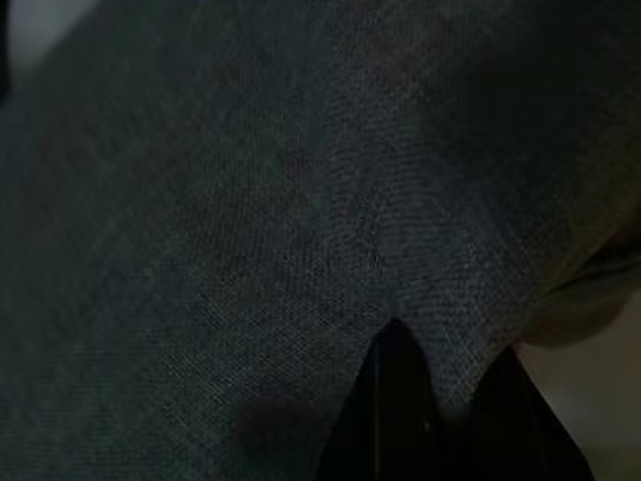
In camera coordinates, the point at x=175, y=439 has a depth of 11.8 cm.
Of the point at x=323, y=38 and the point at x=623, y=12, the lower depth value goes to the point at x=623, y=12.
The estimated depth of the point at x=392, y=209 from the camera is 10.0 cm.
